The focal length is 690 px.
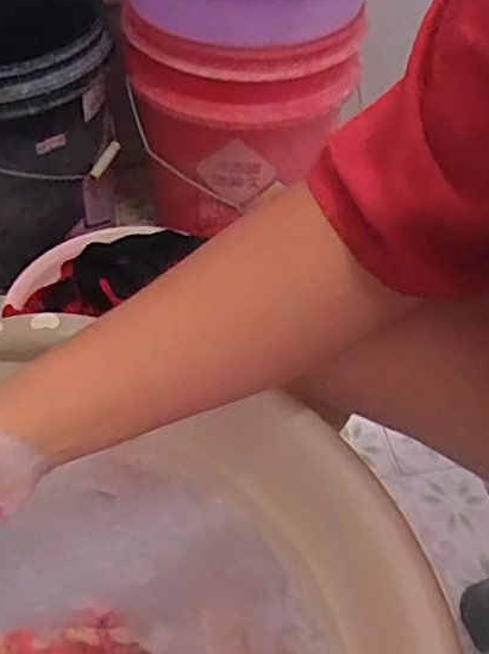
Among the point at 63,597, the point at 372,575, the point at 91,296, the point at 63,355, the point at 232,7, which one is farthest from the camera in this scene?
the point at 91,296

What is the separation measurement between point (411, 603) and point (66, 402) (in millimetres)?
199

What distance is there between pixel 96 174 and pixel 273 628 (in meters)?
0.711

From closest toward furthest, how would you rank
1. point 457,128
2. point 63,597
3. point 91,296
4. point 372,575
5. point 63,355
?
point 457,128
point 63,355
point 372,575
point 63,597
point 91,296

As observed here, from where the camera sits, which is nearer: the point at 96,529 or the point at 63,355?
the point at 63,355

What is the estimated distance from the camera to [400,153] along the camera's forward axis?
0.941ft

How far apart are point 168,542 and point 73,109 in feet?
1.946

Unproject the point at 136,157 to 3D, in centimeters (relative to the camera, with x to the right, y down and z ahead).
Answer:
(-20.1, -31.3, 125.8)

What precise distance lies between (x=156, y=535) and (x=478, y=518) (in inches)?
20.63

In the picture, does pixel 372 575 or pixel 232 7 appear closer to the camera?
pixel 372 575

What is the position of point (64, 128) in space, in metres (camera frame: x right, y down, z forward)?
(-0.229, -0.253, 0.864)

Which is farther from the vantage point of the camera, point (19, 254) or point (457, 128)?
point (19, 254)

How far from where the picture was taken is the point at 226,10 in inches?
29.37

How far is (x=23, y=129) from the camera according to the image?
0.821 meters

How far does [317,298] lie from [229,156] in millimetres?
614

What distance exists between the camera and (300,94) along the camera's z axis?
2.738 feet

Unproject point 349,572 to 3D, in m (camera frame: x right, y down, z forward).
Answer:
(0.057, 0.133, 0.377)

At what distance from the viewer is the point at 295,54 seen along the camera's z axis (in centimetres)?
78.6

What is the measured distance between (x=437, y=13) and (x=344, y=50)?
1.969 ft

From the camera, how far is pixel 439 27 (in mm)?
269

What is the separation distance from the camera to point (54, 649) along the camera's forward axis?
40.1cm

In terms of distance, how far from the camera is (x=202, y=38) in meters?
0.791

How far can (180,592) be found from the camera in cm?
43.1
